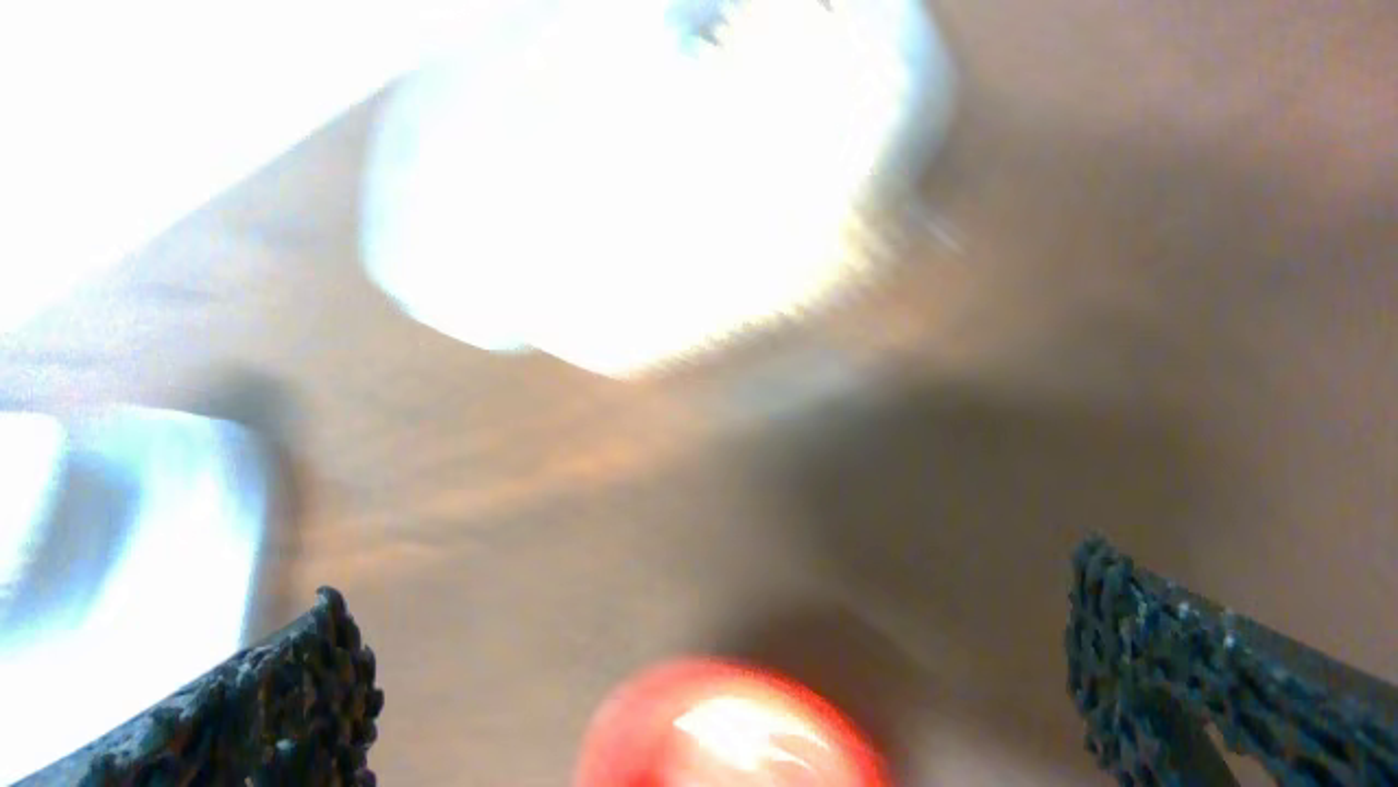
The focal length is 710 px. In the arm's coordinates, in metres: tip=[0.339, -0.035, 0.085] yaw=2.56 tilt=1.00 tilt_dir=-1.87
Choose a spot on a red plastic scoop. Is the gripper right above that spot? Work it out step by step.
Red plastic scoop: pixel (711, 722)
Going straight down, the gripper lands at: (851, 713)
Error right in the picture ≈ -0.027 m
Error up in the picture ≈ -0.002 m
Picture right, in the arm's axes = (cos(yaw), sin(yaw)) = (cos(2.56), sin(2.56)) = (-0.836, 0.549)
Picture up, in the arm's axes = (-sin(yaw), cos(yaw)) = (-0.549, -0.836)
Move = error right × picture right + error up × picture up = -0.027 × (-0.836, 0.549) + (-0.002) × (-0.549, -0.836) = (0.024, -0.013) m
Target = tip + move = (0.339, -0.035) + (0.024, -0.013) = (0.363, -0.048) m
Length of the move = √(0.024² + (-0.013)²) = 0.027 m
Lined up (within 0.02 m)? 0.027 ≥ 0.02, so no
